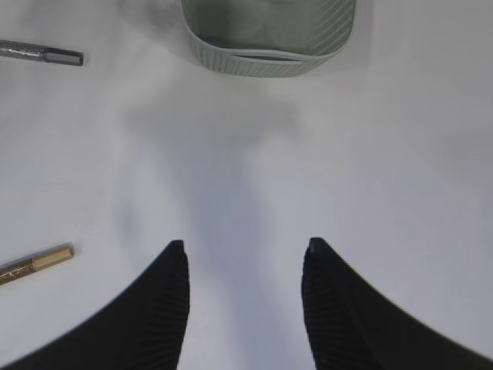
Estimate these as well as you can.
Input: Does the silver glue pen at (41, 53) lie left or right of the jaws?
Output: It's left for the silver glue pen at (41, 53).
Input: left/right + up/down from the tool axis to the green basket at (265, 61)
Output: Move 0.023 m to the right and 0.024 m up.
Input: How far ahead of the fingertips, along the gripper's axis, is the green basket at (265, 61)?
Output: It's 0.232 m.
